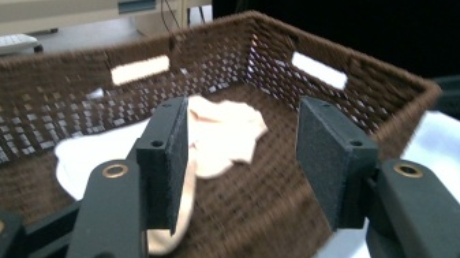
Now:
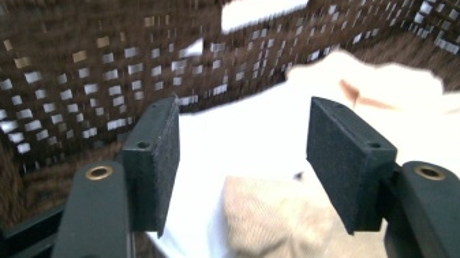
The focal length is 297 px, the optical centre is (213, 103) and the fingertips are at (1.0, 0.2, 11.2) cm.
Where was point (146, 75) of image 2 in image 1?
[68, 109]
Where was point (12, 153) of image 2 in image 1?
out of view
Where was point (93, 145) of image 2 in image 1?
[30, 156]
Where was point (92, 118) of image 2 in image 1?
[31, 138]
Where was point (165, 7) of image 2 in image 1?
[77, 70]
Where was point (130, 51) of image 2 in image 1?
[56, 94]
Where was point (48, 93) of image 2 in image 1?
[4, 119]
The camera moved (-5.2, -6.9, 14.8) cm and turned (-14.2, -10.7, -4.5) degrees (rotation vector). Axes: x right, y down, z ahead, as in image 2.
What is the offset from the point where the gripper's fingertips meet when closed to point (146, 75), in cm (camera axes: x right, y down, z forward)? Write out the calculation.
In image 1: (68, 109)
Lens distortion: small
Without the rotation = (68, 109) rotated by (14.2, 10.7, 4.5) degrees = (131, 27)
Disparity in y = 27 - 75 = -48 px
Pixels from centre = 27 - 103 = -76 px
Depth = (focal length * move down - pixels from centre * move ahead) / disparity = (297 * (-6.9) - (-76) * 14.8) / (-48) = (-2049.3 - (-1124.8)) / (-48) = -924.5 / (-48) = 19.3 cm
Right of the camera = (x - centre x) * depth / focal length = (146 - 213) * 19.3 / 297 = -4.4 cm
Down from the camera = (y - centre y) * depth / focal length = (75 - 103) * 19.3 / 297 = -1.8 cm
From the fingertips = (right, down, depth) - fingertips = (-4.4, -1.8, 19.3) - (1.0, 0.2, 11.2) = (-5.4, -2.0, 8.1) cm
Is that point where the fingertips would close? no
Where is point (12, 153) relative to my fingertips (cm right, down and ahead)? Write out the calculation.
In image 1: out of view, so can't triangulate
Depth by eye: about 17.7 cm
Right of the camera = (x - centre x) * depth / focal length = (12 - 213) * 17.7 / 297 = -12.0 cm
Down from the camera = (y - centre y) * depth / focal length = (153 - 103) * 17.7 / 297 = 3.0 cm
From the fingertips = (right, down, depth) - fingertips = (-12.0, 3.0, 17.7) - (1.0, 0.2, 11.2) = (-13.0, 2.8, 6.5) cm
Is that point where the fingertips would close? no
